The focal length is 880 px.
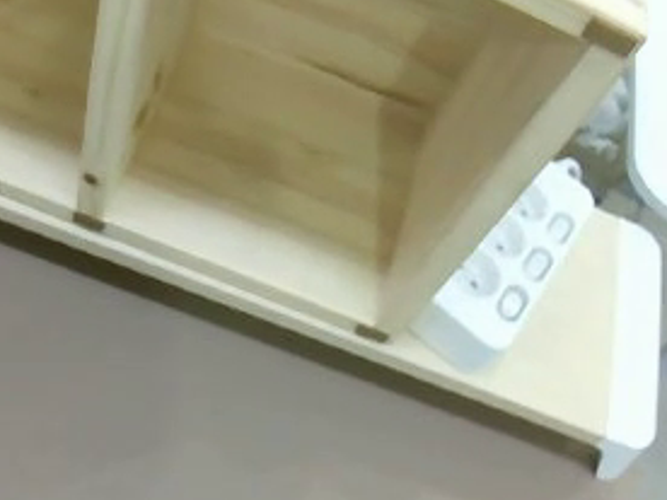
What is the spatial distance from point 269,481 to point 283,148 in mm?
222

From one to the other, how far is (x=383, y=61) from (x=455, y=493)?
0.30 m

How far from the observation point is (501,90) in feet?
1.51

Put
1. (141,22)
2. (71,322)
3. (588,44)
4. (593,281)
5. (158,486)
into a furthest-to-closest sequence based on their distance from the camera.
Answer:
(593,281) > (71,322) > (158,486) > (141,22) > (588,44)

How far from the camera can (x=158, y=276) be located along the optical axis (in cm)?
54.4

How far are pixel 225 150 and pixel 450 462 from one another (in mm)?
260

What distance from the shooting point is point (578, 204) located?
0.63m

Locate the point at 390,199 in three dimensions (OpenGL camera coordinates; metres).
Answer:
(0.039, 0.035, -0.596)

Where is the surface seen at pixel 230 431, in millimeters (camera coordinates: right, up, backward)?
(-65, -115, -548)

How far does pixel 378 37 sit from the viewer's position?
592 mm

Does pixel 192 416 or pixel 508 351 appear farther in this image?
pixel 508 351

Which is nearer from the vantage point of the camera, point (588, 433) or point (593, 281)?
point (588, 433)

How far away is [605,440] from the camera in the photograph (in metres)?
0.58

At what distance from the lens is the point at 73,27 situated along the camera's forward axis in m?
0.59

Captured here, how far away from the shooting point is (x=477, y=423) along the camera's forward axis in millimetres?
607

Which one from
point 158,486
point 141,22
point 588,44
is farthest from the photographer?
point 158,486

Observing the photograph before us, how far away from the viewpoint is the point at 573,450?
624mm

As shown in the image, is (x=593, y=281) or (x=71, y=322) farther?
(x=593, y=281)

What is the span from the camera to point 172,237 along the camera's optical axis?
53.0 centimetres

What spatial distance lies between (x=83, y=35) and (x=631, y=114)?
580 millimetres

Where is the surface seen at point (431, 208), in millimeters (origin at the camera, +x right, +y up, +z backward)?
(58, 25, -518)

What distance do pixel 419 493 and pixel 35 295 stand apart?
28.7 cm

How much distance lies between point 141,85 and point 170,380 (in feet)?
0.64
